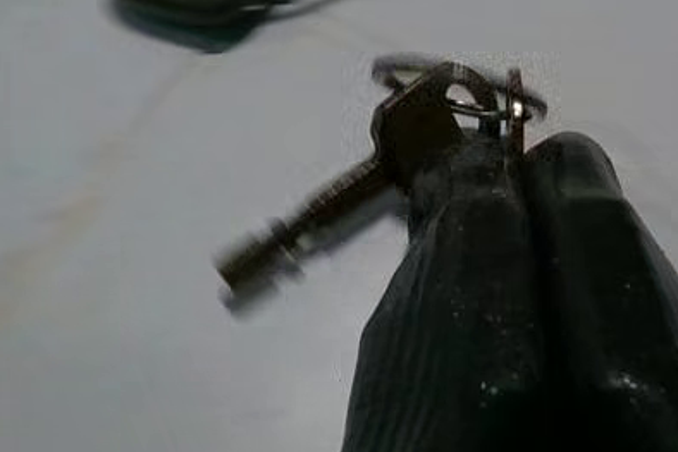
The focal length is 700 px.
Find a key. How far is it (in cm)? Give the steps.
Location: (413, 126)
Opposite edges: (237, 294), (474, 73)
Size in pixels = sqrt((474 - 237)^2 + (294 - 73)^2) = 324 px
Real size: about 5.7 cm
Depth = focal length * real size / size in pixels = 700 * 5.7 / 324 = 12.3 cm
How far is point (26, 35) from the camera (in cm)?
13.2
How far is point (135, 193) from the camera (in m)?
0.115
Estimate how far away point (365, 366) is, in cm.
6.7
